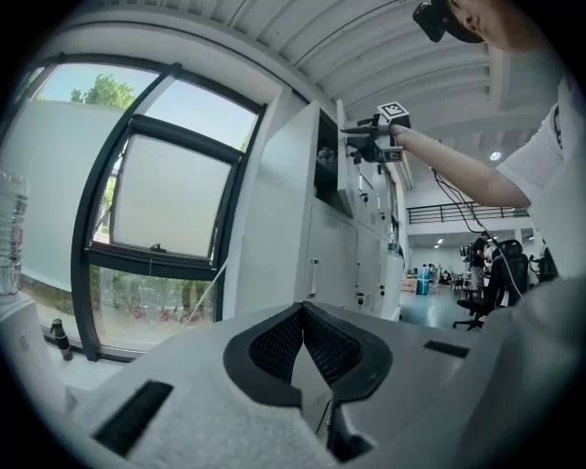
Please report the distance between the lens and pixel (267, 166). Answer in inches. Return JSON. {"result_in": 24.3}
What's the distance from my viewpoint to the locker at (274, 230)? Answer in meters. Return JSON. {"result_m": 0.451}
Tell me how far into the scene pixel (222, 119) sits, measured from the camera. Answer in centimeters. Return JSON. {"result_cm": 88.5}
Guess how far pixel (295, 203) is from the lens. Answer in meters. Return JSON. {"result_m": 0.391}
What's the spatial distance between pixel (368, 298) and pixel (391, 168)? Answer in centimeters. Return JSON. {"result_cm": 565.1}
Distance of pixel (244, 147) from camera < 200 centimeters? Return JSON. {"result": true}
